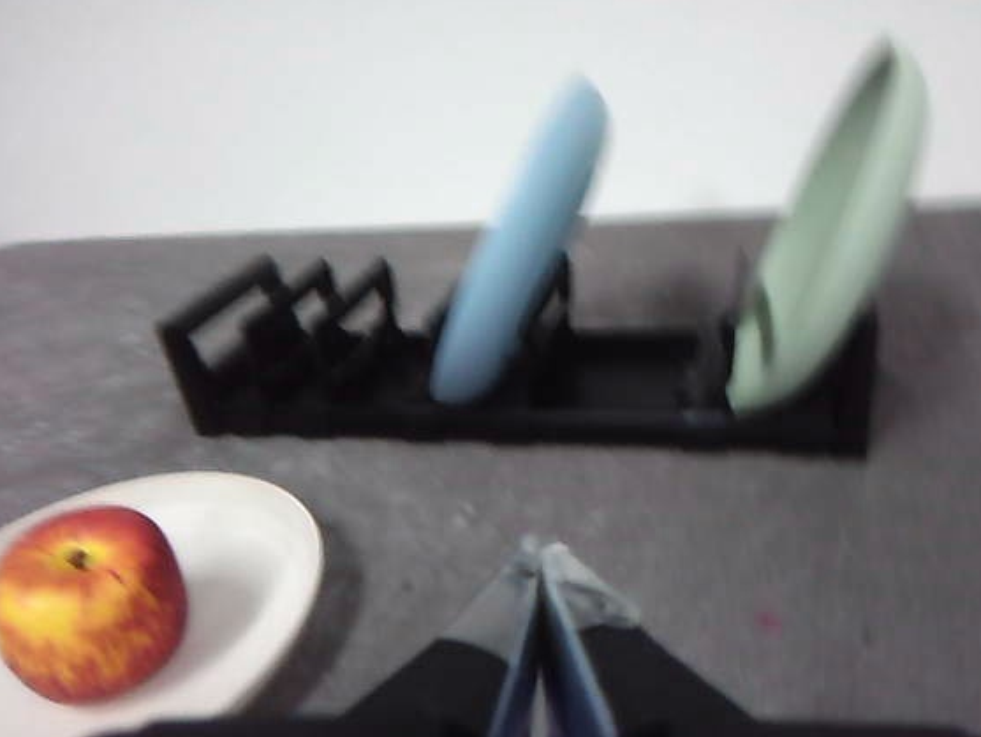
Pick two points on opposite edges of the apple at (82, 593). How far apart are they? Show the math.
True span: about 7.5 cm
Opposite edges: (57, 515), (116, 694)
Apparent span = sqrt((116 - 57)^2 + (694 - 515)^2) = 188 px
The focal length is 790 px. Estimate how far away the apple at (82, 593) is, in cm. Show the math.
Distance = focal length * true span / apparent span = 790 * 7.5 / 188 = 31.5 cm
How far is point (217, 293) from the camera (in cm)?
51.3
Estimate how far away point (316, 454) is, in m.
0.48
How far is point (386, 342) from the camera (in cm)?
54.6
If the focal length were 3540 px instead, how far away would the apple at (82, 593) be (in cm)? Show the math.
Distance = focal length * true span / apparent span = 3540 * 7.5 / 188 = 141.2 cm
